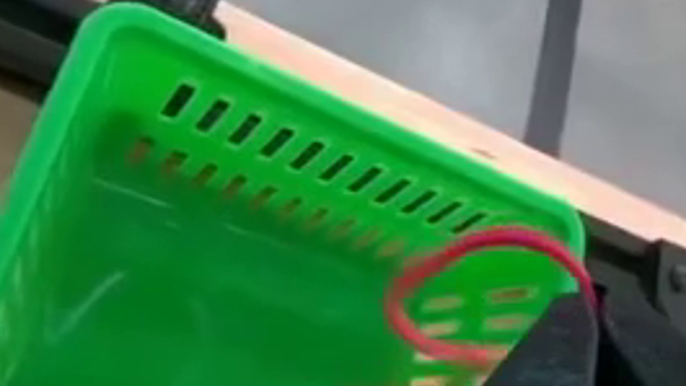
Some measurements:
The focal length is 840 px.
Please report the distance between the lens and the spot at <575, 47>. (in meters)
1.473
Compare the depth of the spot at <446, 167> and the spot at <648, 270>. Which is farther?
spot at <648, 270>
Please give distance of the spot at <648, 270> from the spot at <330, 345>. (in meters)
0.101
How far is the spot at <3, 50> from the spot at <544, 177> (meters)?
0.147
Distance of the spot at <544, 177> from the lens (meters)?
0.255
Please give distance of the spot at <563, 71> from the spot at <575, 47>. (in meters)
0.062
